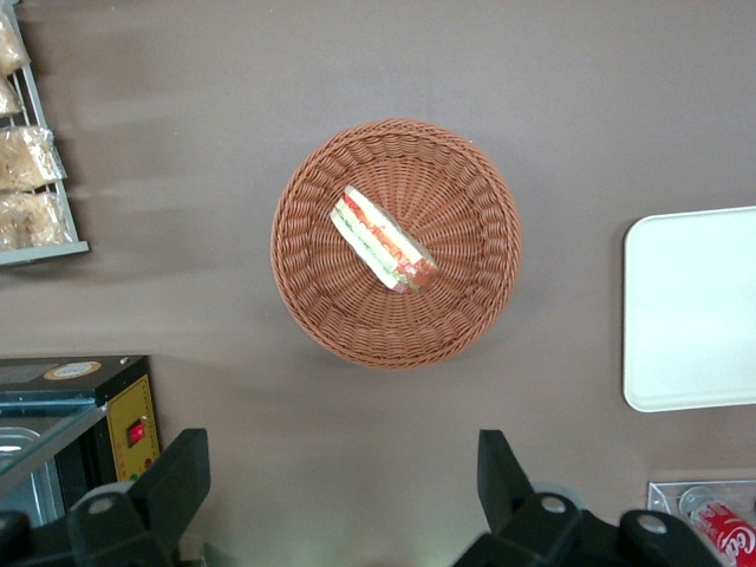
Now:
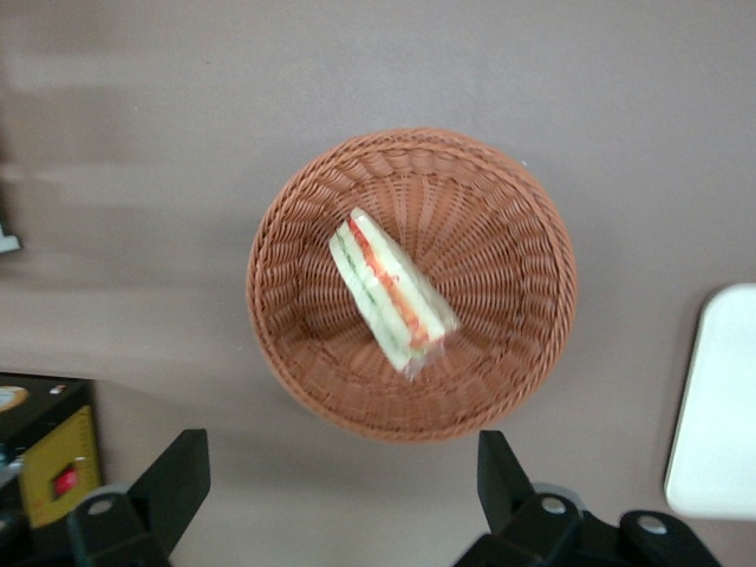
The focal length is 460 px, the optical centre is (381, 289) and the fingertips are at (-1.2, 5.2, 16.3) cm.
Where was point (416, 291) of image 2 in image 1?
[398, 233]
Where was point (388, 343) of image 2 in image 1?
[381, 271]
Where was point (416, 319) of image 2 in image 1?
[400, 251]
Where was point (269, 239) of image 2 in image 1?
[285, 215]
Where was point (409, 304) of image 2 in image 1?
[394, 242]
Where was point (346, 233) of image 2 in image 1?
[342, 205]
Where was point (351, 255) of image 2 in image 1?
[348, 220]
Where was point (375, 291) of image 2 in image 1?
[368, 239]
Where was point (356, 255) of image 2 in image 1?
[351, 218]
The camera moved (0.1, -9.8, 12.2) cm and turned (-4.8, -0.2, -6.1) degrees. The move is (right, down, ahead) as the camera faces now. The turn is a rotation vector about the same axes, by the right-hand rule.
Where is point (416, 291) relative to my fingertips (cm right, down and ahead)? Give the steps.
In image 1: (398, 233)
Lens distortion: small
Corrected for the turn = (398, 233) rotated by (4.8, 0.2, 6.1) degrees = (408, 196)
Shift in y = 196 - 291 = -95 px
Pixels from centre = 196 - 289 = -93 px
Depth = (focal length × move down - pixels from centre × move ahead) / shift = (460 × (-9.8) - (-93) × 12.2) / (-95) = (-4508 - (-1134.6)) / (-95) = -3373.4 / (-95) = 35.5 cm
Right of the camera = (x - centre x) × depth / focal length = (416 - 381) × 35.5 / 460 = 2.7 cm
Down from the camera = (y - centre y) × depth / focal length = (291 - 289) × 35.5 / 460 = 0.2 cm
From the fingertips = (right, down, depth) - fingertips = (2.7, 0.2, 35.5) - (-1.2, 5.2, 16.3) = (3.9, -5.0, 19.2) cm
Between the fingers? no
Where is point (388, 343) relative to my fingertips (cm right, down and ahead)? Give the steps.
In image 1: (381, 271)
Lens distortion: small
Corrected for the turn = (381, 271) rotated by (4.8, 0.2, 6.1) degrees = (387, 232)
Shift in y = 232 - 343 = -111 px
Pixels from centre = 232 - 289 = -57 px
Depth = (focal length × move down - pixels from centre × move ahead) / shift = (460 × (-9.8) - (-57) × 12.2) / (-111) = (-4508 - (-695.4)) / (-111) = -3812.6 / (-111) = 34.3 cm
Right of the camera = (x - centre x) × depth / focal length = (388 - 381) × 34.3 / 460 = 0.5 cm
Down from the camera = (y - centre y) × depth / focal length = (343 - 289) × 34.3 / 460 = 4.0 cm
From the fingertips = (right, down, depth) - fingertips = (0.5, 4.0, 34.3) - (-1.2, 5.2, 16.3) = (1.7, -1.2, 18.0) cm
Between the fingers? no
